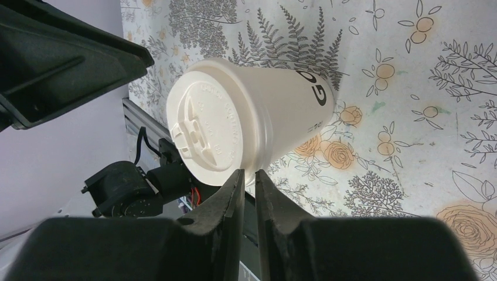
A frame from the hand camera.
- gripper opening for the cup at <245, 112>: 0.110 m.
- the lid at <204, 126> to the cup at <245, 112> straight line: 0.040 m.
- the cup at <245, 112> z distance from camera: 0.140 m.
